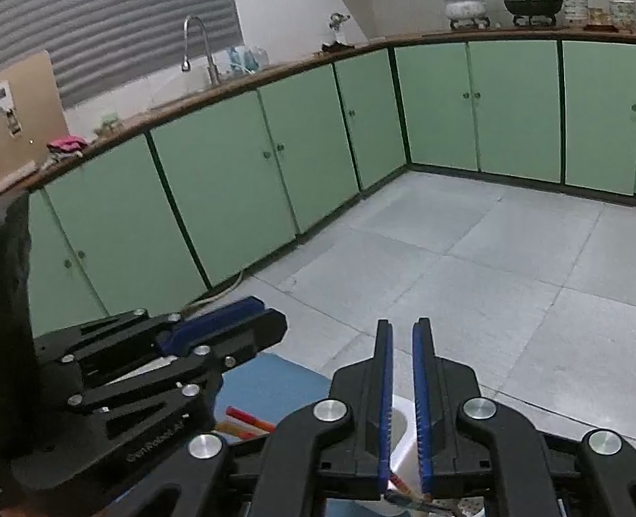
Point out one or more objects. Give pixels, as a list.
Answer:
- holder (405, 444)

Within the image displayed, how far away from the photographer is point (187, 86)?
1849 mm

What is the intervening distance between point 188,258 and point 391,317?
2.689ft

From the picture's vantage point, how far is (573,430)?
2.549 feet

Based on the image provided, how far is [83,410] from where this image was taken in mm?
132

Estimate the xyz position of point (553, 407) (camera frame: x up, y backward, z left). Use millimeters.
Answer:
(-396, -851, -573)

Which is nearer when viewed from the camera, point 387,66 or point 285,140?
point 285,140

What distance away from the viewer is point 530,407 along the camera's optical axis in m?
0.886

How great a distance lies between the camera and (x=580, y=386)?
33.91 inches

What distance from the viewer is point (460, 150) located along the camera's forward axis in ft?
6.530

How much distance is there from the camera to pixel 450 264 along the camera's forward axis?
1.477 meters

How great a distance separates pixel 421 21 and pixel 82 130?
2096mm

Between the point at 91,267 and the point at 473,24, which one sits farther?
the point at 473,24

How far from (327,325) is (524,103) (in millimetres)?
1303

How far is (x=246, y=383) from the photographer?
540mm

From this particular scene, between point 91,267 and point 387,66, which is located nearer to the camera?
point 91,267

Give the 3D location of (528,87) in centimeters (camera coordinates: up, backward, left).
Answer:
(76.4, -150.7, -91.2)

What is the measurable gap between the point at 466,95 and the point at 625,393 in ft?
5.058
